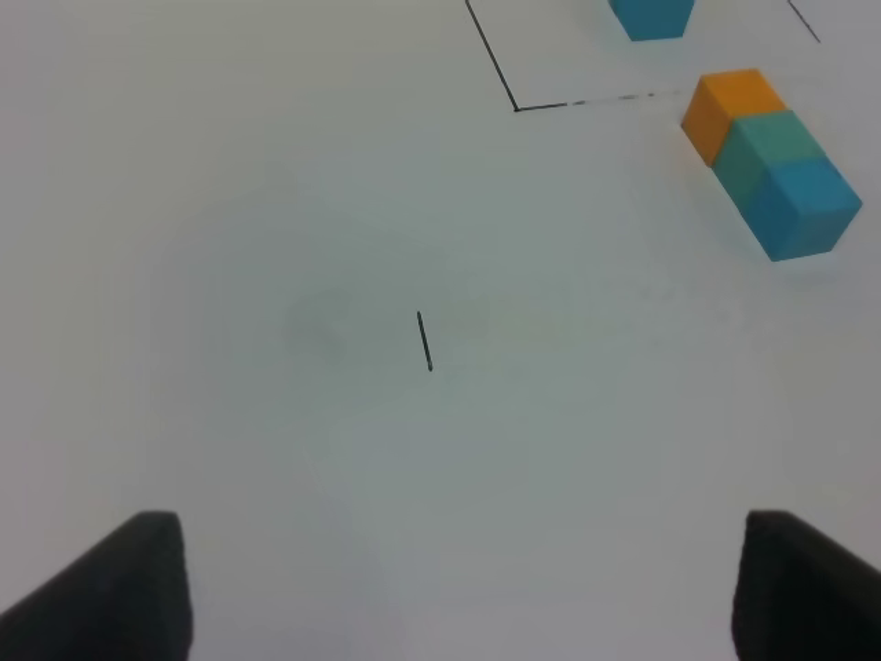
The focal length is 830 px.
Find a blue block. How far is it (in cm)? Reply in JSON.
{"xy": [803, 207], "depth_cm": 45.6}
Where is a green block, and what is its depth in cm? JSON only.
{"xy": [763, 141], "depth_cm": 48.4}
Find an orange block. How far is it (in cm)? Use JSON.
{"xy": [730, 95], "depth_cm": 50.9}
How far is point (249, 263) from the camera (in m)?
0.46
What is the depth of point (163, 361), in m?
0.42
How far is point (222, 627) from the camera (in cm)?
34.6
